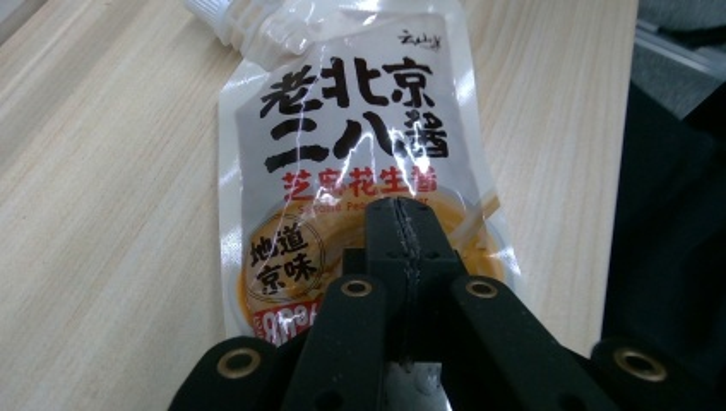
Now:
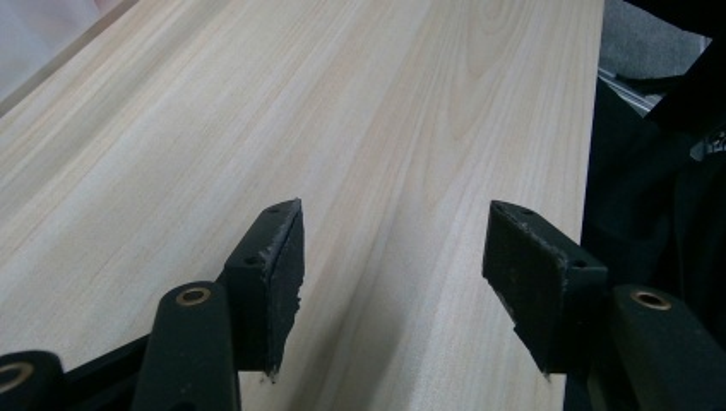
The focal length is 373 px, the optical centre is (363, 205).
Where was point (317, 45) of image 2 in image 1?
[211, 131]
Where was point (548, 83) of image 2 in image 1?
[553, 140]
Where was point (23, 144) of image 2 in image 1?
out of view
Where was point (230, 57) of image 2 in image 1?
[82, 170]
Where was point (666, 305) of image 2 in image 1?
on the gripper
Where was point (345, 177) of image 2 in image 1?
hidden
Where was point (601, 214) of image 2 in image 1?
[634, 293]
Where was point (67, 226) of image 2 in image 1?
out of view
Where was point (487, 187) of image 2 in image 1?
hidden
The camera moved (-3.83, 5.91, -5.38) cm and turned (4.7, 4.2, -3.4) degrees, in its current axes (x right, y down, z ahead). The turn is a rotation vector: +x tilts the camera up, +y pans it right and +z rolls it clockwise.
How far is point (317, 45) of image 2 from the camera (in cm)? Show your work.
Match in image 1: (211, 131)
Lens distortion: small
Corrected for the turn = (211, 131) rotated by (-4.7, -4.2, 3.4) degrees = (184, 151)
Parallax in x = 184 - 317 = -133 px
Pixels from centre = 184 - 363 = -179 px
Depth = (focal length * move right - pixels from centre * move ahead) / parallax = (373 * (-3.83) - (-179) * (-5.38)) / (-133) = (-1428.59 - 963.02) / (-133) = -2391.61 / (-133) = 18.0 cm
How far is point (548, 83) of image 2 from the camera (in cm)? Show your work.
Match in image 1: (553, 140)
Lens distortion: small
Corrected for the turn = (553, 140) rotated by (-4.7, -4.2, 3.4) degrees = (521, 183)
Parallax in y = 183 - 83 = 100 px
Pixels from centre = 183 - 205 = -22 px
Depth = (focal length * move down - pixels from centre * move ahead) / parallax = (373 * 5.91 - (-22) * (-5.38)) / 100 = (2204.43 - 118.36) / 100 = 2086.07 / 100 = 20.9 cm
